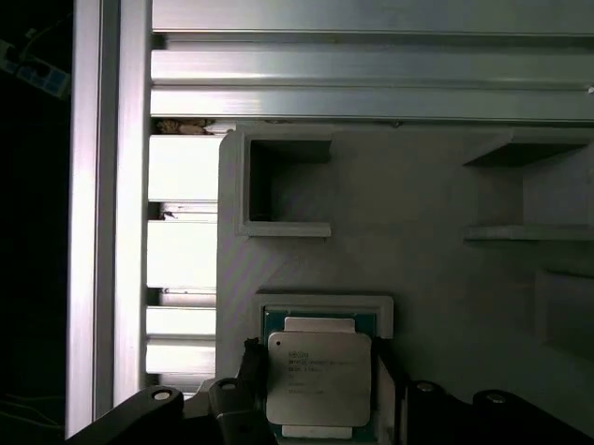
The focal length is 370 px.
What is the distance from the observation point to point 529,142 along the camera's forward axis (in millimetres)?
128

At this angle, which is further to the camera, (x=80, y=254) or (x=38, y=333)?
(x=38, y=333)

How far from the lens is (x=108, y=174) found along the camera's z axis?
6.87 inches

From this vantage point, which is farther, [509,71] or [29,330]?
[29,330]

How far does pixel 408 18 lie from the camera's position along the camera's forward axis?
0.567 feet

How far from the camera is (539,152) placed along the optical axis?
13.9 cm

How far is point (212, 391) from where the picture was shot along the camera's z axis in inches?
4.13

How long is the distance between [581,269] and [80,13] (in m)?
0.258

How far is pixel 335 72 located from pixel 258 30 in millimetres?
42

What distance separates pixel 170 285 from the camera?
0.172m

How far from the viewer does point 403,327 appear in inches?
6.39

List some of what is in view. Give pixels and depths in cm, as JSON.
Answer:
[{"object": "grey tray", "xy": [420, 261], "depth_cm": 16.3}, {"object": "ribbed aluminium table", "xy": [373, 68], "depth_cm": 17.3}, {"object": "cpu", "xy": [319, 380], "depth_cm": 14.8}, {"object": "walled pocket", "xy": [284, 229], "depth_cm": 12.7}]

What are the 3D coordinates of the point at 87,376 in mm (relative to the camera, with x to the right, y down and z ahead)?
(-97, 71, 169)

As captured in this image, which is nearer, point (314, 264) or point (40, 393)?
point (314, 264)

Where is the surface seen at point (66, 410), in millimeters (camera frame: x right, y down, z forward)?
(-107, 88, 169)

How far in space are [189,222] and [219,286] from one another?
0.108 ft

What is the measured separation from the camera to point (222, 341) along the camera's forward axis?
0.537 feet
